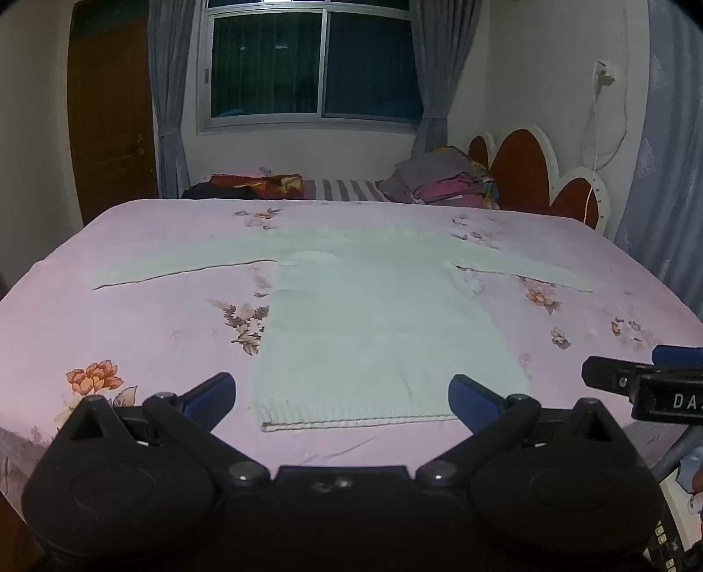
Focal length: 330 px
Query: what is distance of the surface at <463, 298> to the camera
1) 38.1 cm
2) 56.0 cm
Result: 2
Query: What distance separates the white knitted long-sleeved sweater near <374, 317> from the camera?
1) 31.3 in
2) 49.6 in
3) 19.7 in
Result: 3
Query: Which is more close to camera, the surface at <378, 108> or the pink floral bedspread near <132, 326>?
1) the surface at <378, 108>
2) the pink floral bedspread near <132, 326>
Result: 2
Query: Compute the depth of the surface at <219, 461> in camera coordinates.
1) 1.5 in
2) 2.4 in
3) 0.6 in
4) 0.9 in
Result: 2
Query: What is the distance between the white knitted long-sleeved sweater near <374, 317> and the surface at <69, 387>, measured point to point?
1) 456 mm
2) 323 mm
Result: 1
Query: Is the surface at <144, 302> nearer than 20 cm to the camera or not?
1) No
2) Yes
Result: 1
